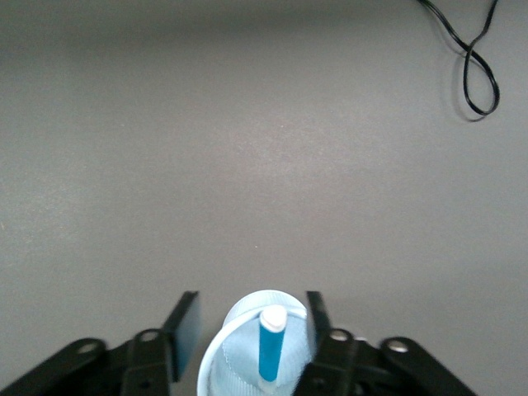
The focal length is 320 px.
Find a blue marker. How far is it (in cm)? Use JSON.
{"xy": [271, 351], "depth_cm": 18.4}
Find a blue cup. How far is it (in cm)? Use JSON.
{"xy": [227, 355], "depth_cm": 24.9}
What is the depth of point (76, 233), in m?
0.274
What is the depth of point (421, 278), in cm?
29.4
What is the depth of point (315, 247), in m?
0.290
